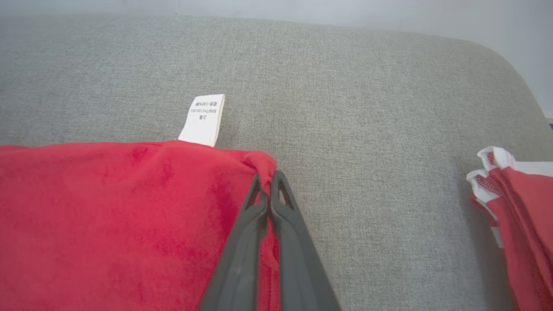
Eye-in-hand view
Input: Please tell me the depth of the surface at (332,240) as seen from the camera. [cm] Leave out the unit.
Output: 14.8
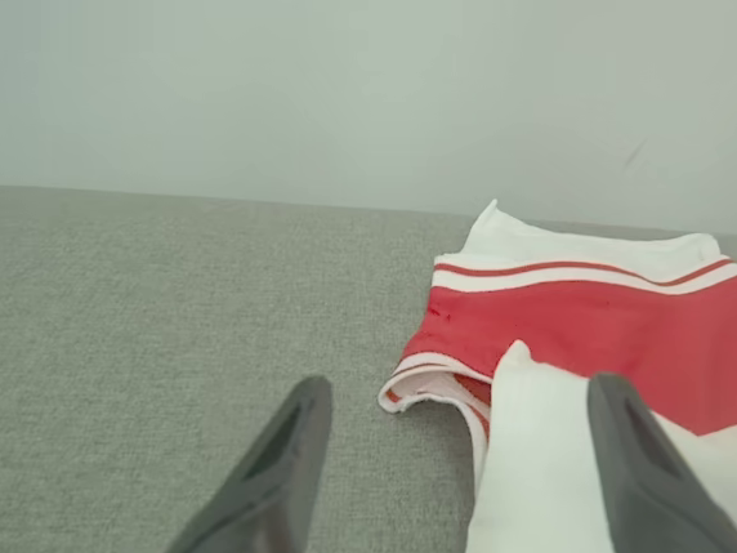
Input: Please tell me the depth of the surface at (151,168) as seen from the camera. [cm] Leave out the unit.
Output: 53.7
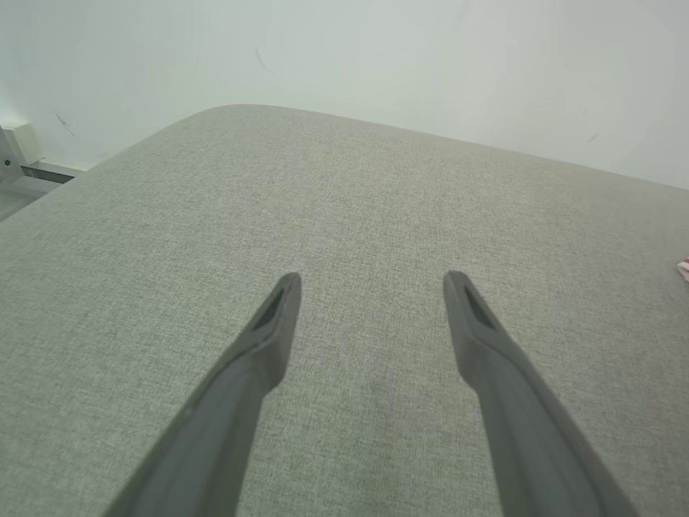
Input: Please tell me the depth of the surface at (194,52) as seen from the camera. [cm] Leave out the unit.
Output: 62.2
